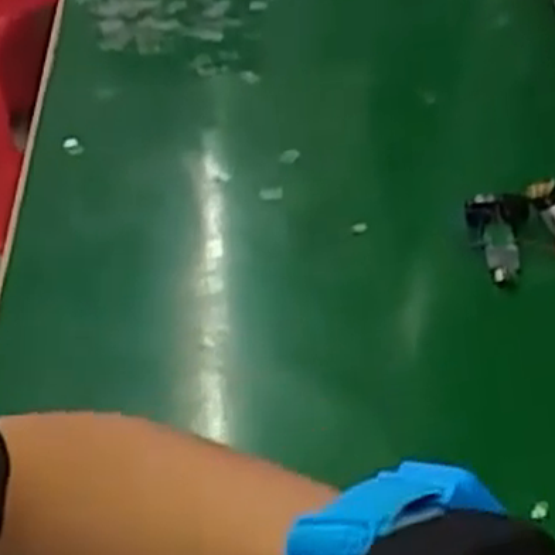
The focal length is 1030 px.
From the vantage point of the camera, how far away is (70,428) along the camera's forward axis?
338mm

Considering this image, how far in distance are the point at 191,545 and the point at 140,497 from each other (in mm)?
20

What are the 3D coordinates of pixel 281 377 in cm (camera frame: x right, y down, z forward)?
(0.2, 4.7, 50.6)

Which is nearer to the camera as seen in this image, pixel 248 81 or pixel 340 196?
pixel 340 196

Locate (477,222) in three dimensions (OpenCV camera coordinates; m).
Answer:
(0.104, -0.028, 0.530)

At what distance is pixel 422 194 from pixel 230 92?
0.468ft

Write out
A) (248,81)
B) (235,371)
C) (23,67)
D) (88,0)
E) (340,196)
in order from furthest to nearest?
(23,67), (88,0), (248,81), (340,196), (235,371)

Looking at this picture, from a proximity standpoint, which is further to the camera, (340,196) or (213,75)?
(213,75)

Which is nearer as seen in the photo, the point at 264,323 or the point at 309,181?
the point at 264,323

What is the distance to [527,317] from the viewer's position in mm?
508

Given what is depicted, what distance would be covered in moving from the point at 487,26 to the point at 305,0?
0.447 ft

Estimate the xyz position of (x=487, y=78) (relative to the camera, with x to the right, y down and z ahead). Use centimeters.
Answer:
(12.9, -12.2, 62.1)

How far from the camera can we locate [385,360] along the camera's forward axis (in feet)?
1.665

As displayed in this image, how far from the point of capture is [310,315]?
0.520 m

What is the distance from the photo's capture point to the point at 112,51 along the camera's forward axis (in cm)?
66.6

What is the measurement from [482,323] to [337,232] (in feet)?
0.296

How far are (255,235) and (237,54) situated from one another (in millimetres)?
163

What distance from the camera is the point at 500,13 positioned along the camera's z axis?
26.79 inches

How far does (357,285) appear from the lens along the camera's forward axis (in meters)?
0.525

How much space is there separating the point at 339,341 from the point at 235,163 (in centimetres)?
12.3

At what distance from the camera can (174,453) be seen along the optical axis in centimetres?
31.1

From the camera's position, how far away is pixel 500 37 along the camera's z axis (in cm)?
66.3

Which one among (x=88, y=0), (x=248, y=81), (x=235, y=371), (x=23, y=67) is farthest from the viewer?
(x=23, y=67)
